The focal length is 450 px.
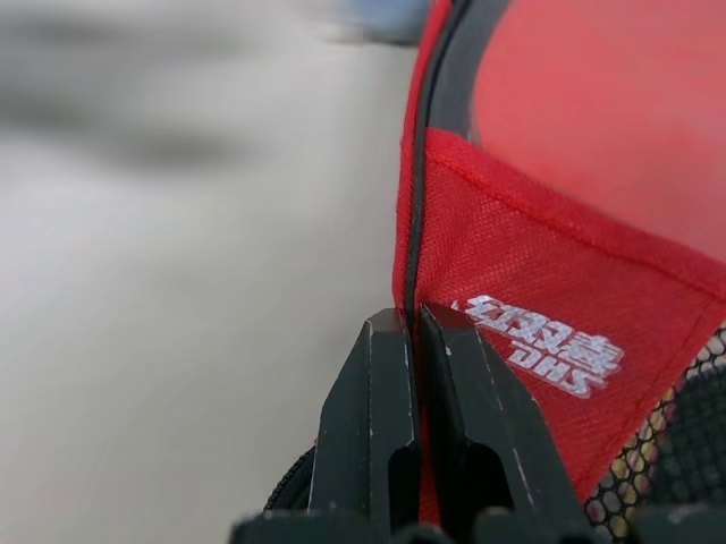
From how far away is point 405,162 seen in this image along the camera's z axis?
11.3 centimetres

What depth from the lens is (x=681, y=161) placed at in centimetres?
11.5

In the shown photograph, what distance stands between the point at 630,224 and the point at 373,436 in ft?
0.303

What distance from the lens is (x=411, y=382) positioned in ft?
0.231

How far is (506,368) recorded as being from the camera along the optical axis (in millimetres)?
71

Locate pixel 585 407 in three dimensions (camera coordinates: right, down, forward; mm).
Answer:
(50, 30, 97)

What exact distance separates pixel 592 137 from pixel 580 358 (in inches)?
2.36

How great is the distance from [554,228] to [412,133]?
42 millimetres

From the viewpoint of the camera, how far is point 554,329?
10.0cm

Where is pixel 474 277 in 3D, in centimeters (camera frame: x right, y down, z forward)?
(2.7, 0.1, 10.3)

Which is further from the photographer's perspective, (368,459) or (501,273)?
(501,273)

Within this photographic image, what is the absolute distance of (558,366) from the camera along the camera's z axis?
0.323ft

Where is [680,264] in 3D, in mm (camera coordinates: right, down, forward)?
(74, -2, 101)

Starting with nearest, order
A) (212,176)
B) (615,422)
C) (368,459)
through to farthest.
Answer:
1. (368,459)
2. (615,422)
3. (212,176)

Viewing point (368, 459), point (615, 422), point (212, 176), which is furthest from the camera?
point (212, 176)

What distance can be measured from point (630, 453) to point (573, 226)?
52mm

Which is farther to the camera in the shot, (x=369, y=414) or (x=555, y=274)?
(x=555, y=274)

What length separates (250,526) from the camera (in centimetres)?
5.1

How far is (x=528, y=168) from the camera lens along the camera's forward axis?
118mm

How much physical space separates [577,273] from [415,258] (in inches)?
1.48

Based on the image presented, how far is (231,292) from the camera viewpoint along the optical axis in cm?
15.9

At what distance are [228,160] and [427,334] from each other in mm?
128

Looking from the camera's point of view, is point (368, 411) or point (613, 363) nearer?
point (368, 411)
